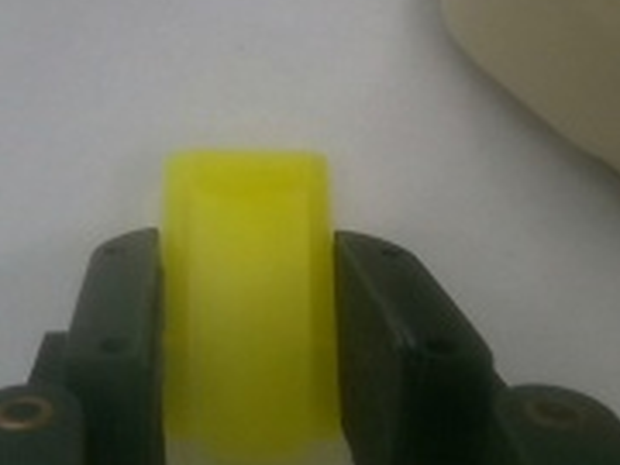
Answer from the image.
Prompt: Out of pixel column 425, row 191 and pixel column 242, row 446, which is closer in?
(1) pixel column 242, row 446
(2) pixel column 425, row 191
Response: (1) pixel column 242, row 446

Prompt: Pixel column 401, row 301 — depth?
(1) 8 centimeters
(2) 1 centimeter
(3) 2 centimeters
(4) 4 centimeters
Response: (1) 8 centimeters

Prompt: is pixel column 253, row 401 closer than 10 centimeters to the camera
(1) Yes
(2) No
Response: (1) Yes

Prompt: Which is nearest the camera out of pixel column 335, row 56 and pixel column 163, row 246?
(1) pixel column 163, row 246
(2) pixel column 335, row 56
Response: (1) pixel column 163, row 246

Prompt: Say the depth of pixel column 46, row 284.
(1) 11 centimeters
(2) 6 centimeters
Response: (1) 11 centimeters

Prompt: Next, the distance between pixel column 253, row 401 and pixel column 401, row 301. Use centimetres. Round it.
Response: 2 centimeters.

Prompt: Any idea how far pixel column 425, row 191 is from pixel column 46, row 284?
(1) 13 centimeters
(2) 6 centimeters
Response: (2) 6 centimeters

